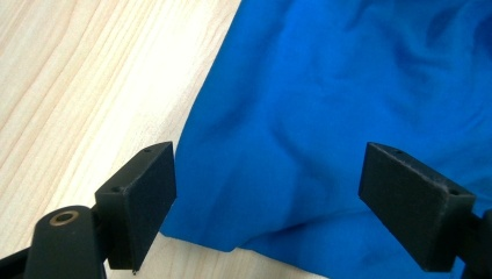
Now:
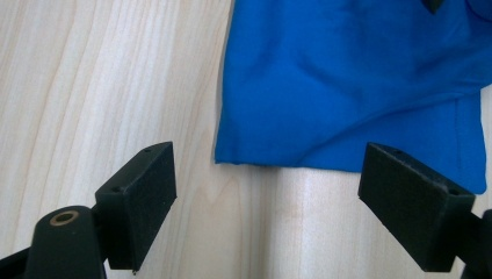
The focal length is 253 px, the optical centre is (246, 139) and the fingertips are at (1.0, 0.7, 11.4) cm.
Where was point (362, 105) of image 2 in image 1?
[330, 197]
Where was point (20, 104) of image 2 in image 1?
out of view
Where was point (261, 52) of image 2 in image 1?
[232, 110]
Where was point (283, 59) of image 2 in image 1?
[255, 122]
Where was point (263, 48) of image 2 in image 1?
[235, 106]
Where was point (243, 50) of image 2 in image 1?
[211, 105]
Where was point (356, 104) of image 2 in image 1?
[323, 194]
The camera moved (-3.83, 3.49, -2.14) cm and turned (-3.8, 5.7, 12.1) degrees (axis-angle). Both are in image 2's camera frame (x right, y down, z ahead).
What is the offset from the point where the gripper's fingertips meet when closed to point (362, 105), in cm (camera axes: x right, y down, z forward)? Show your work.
In image 1: (330, 197)
Lens distortion: small
Without the rotation = (330, 197) rotated by (3.8, -5.7, -12.1) degrees = (310, 163)
Shift in y = 163 - 105 = 58 px
Pixels from centre = 163 - 139 = 24 px
Depth = (focal length * move down - pixels from centre * move ahead) / shift = (253 * 3.49 - 24 * (-2.14)) / 58 = (882.97 - (-51.36)) / 58 = 934.33 / 58 = 16.1 cm
Right of the camera = (x - centre x) * depth / focal length = (362 - 246) * 16.1 / 253 = 7.4 cm
Down from the camera = (y - centre y) * depth / focal length = (105 - 139) * 16.1 / 253 = -2.2 cm
From the fingertips = (right, down, depth) - fingertips = (7.4, -2.2, 16.1) - (1.0, 0.7, 11.4) = (6.4, -2.9, 4.7) cm
Is that point where the fingertips would close? no
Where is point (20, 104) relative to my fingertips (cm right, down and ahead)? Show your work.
In image 1: out of view, so can't triangulate
Depth ≈ 17.1 cm
Right of the camera = (x - centre x) * depth / focal length = (20 - 246) * 17.1 / 253 = -15.3 cm
Down from the camera = (y - centre y) * depth / focal length = (104 - 139) * 17.1 / 253 = -2.4 cm
From the fingertips = (right, down, depth) - fingertips = (-15.3, -2.4, 17.1) - (1.0, 0.7, 11.4) = (-16.3, -3.1, 5.7) cm
Is that point where the fingertips would close? no
